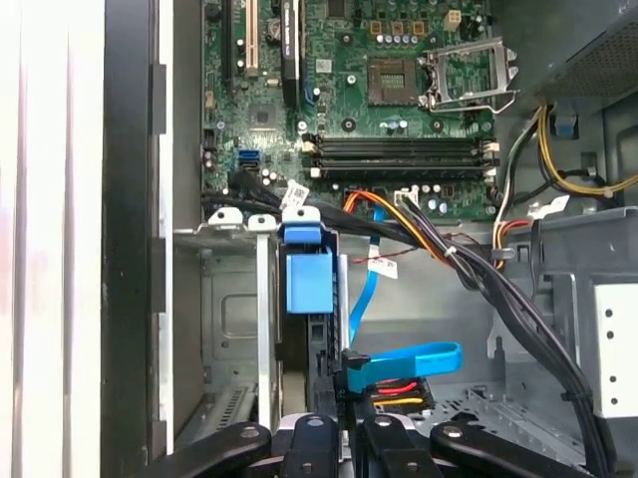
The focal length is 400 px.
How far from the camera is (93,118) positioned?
0.34m

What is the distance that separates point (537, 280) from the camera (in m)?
0.26

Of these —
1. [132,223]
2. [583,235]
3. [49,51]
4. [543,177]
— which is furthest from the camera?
[49,51]

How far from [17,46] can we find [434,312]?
42.7cm

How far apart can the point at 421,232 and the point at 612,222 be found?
10.6cm

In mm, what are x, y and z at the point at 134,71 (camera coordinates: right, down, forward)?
(-77, -73, 164)

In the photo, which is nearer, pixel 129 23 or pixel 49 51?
pixel 129 23

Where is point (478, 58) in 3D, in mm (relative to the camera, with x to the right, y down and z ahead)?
(138, -161, 337)

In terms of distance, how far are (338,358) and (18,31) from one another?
1.281ft

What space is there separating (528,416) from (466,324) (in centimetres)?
8.4

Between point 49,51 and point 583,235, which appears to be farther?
point 49,51

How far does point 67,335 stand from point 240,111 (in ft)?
0.77

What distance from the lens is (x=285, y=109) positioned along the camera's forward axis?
326mm

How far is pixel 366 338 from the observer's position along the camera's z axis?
0.34 m

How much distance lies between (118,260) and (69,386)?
0.23 metres

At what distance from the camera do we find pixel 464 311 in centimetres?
34.3

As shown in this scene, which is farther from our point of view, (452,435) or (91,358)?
(91,358)

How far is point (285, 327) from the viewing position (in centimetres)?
18.2

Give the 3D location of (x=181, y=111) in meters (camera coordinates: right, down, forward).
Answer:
(-0.090, -0.089, 0.260)

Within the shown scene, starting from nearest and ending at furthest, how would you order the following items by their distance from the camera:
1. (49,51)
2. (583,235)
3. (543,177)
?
(583,235), (543,177), (49,51)

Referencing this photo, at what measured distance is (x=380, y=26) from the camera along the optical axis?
12.94 inches

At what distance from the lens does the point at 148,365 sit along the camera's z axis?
0.16 metres

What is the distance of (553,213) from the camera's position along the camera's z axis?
25.6cm
